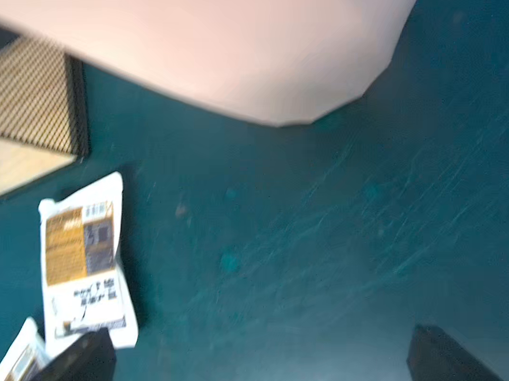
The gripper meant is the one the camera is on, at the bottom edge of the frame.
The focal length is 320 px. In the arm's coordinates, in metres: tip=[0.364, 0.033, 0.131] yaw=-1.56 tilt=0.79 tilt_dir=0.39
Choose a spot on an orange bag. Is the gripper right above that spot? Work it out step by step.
Orange bag: pixel (84, 256)
Going straight down, the gripper lands at: (320, 310)
Offset right in the picture: about -0.190 m
Offset up in the picture: about 0.030 m
Picture right, in the arm's axes = (cos(yaw), sin(yaw)) = (cos(-1.56), sin(-1.56)) = (0.011, -1.000)
Picture up, in the arm's axes = (-sin(yaw), cos(yaw)) = (1.000, 0.011)
Move = offset right * picture right + offset up * picture up = -0.190 * (0.011, -1.000) + 0.030 * (1.000, 0.011) = (0.028, 0.190) m
New position = tip + move = (0.364, 0.033) + (0.028, 0.190) = (0.392, 0.223) m
Length of the move = sqrt(0.028^2 + 0.190^2) = 0.192 m
Lined up (within 0.02 m)? 0.192 >= 0.02, so no
